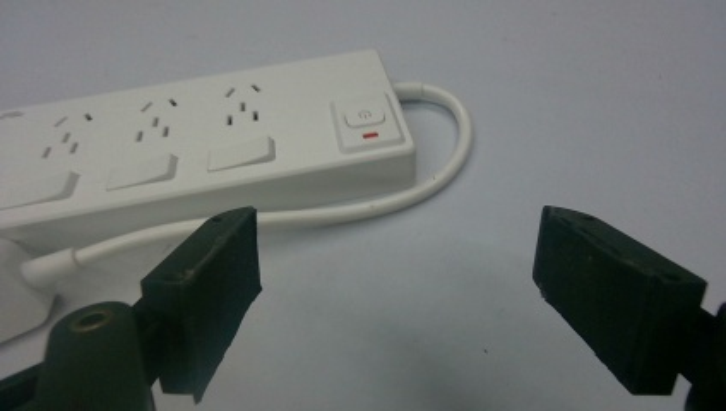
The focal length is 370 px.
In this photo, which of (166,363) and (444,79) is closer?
(166,363)

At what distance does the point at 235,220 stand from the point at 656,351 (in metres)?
0.088

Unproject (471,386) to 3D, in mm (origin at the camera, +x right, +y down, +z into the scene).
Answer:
(38, 62, 127)

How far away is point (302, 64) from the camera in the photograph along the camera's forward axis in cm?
20.9

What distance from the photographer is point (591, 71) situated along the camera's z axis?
0.228 metres

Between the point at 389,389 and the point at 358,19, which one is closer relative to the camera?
the point at 389,389

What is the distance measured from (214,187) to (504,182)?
0.133m

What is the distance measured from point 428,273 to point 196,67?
0.720ft

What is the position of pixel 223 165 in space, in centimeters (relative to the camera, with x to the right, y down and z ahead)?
(-6.0, -1.8, 16.3)

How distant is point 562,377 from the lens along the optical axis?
0.415ft

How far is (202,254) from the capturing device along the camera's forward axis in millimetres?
74

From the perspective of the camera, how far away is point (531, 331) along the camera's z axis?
0.136 meters

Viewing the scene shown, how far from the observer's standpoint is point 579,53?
9.42 inches

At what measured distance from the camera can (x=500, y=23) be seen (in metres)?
0.268

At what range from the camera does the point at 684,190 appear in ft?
0.557

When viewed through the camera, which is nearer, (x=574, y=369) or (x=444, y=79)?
(x=574, y=369)

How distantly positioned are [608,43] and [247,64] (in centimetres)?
24.4
